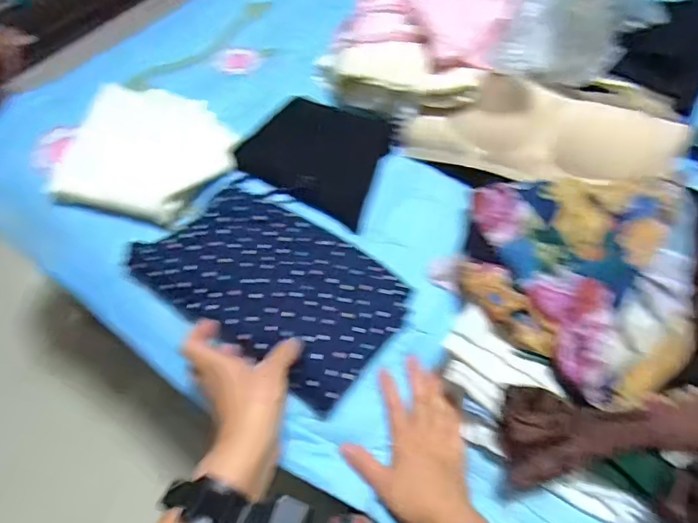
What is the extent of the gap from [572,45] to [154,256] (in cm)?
56.3

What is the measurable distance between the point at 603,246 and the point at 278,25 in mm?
658

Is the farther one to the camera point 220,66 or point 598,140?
point 220,66

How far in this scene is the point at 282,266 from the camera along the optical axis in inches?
21.44

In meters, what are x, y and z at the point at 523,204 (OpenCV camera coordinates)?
(0.199, -0.065, 0.557)

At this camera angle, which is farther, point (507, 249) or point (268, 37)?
point (268, 37)

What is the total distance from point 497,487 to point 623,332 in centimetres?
19.2

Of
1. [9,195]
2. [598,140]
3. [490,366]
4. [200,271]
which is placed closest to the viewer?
[490,366]

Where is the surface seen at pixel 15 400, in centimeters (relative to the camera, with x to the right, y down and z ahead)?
(-73.4, 30.7, 107.4)

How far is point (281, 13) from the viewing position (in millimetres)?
844

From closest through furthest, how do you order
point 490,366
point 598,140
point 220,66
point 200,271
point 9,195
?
point 490,366, point 200,271, point 598,140, point 9,195, point 220,66

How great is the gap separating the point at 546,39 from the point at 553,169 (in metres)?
0.159

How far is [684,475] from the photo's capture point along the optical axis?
0.411 meters

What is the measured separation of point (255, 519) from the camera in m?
0.359

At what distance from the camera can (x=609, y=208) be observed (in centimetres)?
52.0

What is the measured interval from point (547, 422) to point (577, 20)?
0.473 metres

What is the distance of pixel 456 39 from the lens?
0.638 metres

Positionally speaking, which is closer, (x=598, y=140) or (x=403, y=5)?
(x=598, y=140)

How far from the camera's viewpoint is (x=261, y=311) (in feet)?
1.684

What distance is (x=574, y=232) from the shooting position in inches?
19.61

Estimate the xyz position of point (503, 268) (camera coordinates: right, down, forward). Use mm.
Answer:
(164, 8, 516)

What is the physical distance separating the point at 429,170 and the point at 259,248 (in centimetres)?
27.1

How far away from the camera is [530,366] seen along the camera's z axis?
0.481 metres
